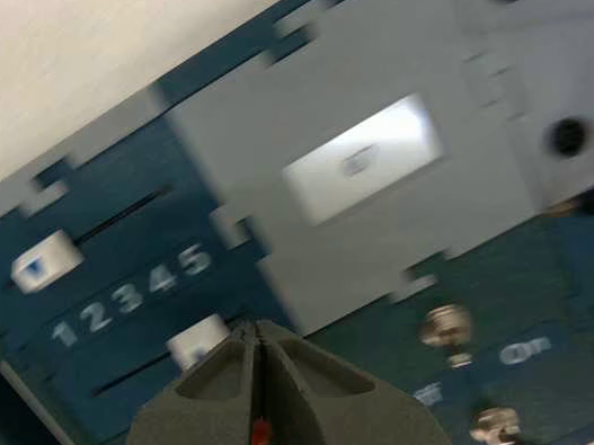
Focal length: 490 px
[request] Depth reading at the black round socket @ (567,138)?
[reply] approx. 16.8 cm
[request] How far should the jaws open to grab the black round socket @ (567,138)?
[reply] approx. 1.4 cm
